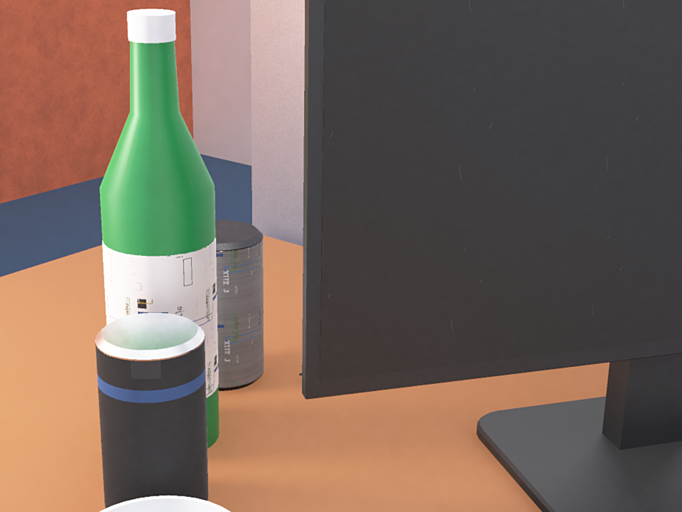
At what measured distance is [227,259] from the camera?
854 millimetres

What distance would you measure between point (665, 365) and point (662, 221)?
11.1 centimetres

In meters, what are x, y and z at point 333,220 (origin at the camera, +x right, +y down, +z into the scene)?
(-0.004, -0.021, 0.663)

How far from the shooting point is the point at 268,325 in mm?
1019

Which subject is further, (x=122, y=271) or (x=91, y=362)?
(x=91, y=362)

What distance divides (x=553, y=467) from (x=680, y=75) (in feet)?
0.89

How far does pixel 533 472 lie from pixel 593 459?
0.05 m

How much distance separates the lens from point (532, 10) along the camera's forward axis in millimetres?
657

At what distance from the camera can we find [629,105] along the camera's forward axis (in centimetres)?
69.7

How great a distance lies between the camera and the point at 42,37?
3791mm

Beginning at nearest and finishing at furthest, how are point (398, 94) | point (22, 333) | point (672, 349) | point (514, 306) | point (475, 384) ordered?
1. point (398, 94)
2. point (514, 306)
3. point (672, 349)
4. point (475, 384)
5. point (22, 333)

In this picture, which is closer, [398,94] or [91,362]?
[398,94]

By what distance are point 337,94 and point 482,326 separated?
0.591ft

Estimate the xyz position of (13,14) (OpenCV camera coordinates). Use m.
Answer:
(-1.057, -0.779, 3.683)

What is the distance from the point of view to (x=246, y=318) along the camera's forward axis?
2.878 ft

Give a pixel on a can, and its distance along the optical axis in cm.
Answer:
[152,407], 67.7 cm

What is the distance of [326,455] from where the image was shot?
0.80 m

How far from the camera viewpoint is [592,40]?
67.5cm
